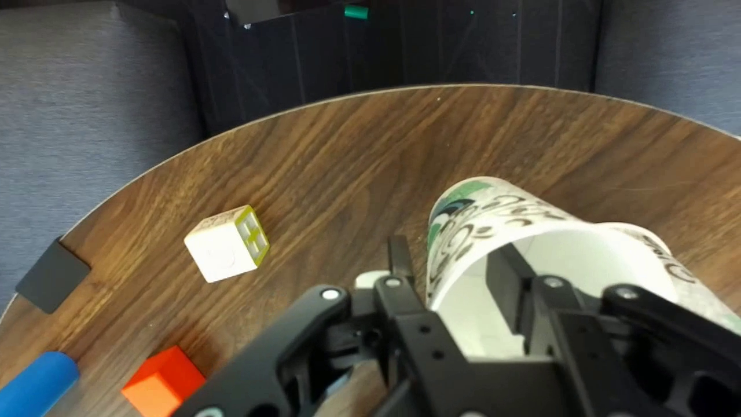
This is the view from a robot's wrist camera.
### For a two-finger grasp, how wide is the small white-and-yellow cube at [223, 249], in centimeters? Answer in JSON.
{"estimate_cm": 4.1}

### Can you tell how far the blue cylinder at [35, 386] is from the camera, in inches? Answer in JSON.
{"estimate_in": 10.5}

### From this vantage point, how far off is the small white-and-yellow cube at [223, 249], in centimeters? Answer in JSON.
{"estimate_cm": 22.9}

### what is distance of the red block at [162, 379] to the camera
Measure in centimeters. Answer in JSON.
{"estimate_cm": 26.1}

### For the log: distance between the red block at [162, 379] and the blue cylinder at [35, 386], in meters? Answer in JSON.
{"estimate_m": 0.083}

